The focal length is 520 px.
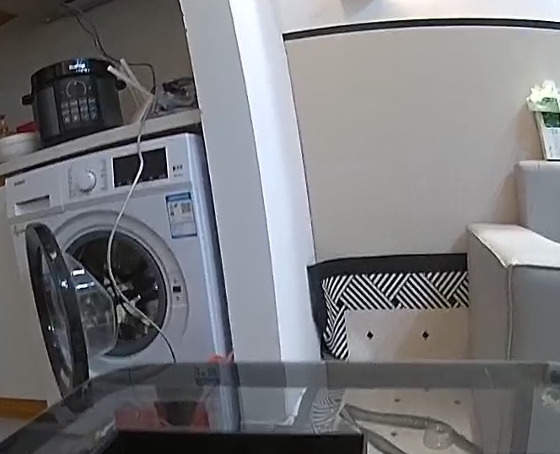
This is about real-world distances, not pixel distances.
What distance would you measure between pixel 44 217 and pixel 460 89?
1.324 metres

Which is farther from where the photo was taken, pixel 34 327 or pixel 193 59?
pixel 34 327

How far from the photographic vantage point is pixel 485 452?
40.3cm

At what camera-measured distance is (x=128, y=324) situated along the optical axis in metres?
1.315

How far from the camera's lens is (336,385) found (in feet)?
1.944

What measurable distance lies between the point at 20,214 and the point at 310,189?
920 mm

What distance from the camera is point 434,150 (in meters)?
1.630

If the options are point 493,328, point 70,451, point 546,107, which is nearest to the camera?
point 70,451

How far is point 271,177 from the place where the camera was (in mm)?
1326

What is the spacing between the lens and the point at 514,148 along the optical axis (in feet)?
5.106

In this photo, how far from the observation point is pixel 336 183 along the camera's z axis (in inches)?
68.05

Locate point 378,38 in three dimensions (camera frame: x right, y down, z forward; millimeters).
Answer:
(345, -647, 1642)

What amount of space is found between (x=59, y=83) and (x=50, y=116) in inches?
4.10

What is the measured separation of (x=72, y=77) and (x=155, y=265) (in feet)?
2.076

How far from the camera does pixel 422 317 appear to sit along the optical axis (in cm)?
167.2

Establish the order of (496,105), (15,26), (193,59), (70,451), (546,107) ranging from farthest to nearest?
(15,26), (496,105), (546,107), (193,59), (70,451)

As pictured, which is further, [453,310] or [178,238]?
[453,310]

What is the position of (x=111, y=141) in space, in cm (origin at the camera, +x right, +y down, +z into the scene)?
(-42.9, -24.5, 132.6)

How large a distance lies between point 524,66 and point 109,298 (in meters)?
1.464

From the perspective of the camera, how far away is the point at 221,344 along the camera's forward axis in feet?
4.215

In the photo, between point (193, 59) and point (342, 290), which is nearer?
point (193, 59)

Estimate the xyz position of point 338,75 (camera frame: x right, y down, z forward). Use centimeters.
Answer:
(21.0, -51.6, 168.7)

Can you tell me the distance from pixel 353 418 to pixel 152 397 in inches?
9.82
